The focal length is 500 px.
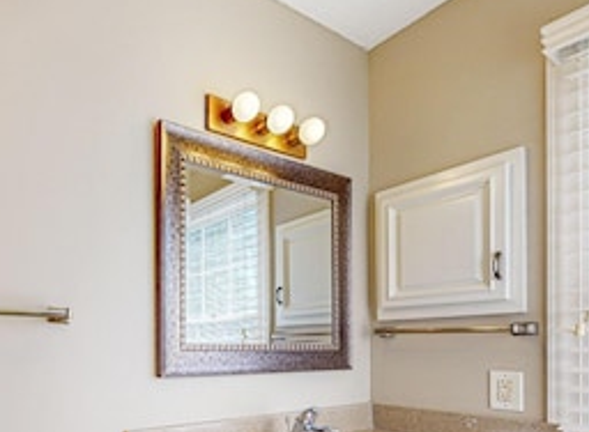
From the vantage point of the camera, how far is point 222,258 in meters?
1.58

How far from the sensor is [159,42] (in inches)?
64.8

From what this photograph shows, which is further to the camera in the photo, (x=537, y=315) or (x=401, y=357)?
(x=401, y=357)

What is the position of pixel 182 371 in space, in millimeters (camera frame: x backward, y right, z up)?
(-1399, -317, -460)

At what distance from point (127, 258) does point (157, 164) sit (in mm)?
284

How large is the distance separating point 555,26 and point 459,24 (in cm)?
43

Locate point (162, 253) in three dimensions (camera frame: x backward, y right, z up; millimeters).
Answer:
(-1451, -363, -131)

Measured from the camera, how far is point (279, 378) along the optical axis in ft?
5.33

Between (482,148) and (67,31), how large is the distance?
4.04 ft

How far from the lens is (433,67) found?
194 centimetres

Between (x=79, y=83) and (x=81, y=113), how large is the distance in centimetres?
8

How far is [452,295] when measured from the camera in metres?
1.59

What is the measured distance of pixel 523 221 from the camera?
152cm

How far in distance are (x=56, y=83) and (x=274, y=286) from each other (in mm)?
801

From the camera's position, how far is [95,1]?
1556mm

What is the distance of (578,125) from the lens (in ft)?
4.76

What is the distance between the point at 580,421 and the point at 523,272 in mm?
464

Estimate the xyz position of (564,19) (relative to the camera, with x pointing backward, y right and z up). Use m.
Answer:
(-1.50, 0.75, 0.50)

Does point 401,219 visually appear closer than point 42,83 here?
No

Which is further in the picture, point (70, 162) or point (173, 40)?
point (173, 40)

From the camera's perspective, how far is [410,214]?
182cm
